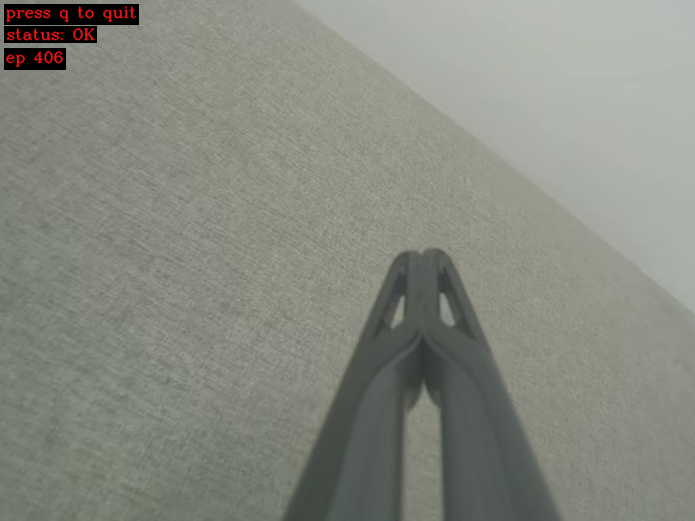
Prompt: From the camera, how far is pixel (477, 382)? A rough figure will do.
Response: 7 centimetres.

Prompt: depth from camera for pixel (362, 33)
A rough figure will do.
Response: 61 centimetres.

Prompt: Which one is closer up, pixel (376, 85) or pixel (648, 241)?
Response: Pixel (376, 85).

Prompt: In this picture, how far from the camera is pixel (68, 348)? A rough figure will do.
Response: 17 centimetres.

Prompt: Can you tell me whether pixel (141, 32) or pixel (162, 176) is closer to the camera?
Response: Pixel (162, 176).

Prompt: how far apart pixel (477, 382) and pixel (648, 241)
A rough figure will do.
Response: 77 centimetres.

